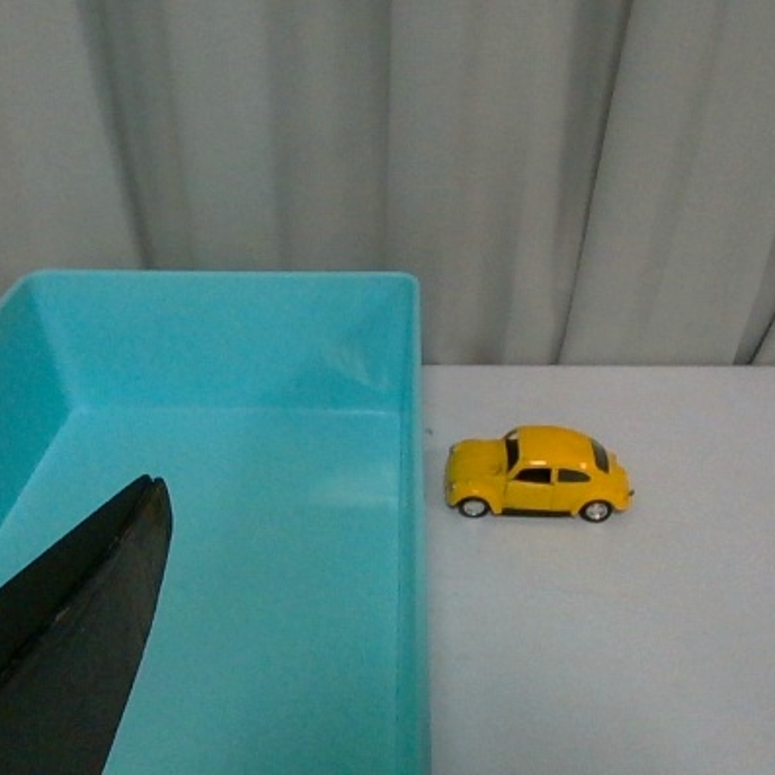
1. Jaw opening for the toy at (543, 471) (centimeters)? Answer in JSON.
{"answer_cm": 4.8}
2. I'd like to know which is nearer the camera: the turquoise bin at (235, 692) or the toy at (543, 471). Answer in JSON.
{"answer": "turquoise bin"}
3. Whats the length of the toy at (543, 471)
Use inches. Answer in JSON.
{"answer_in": 4.0}
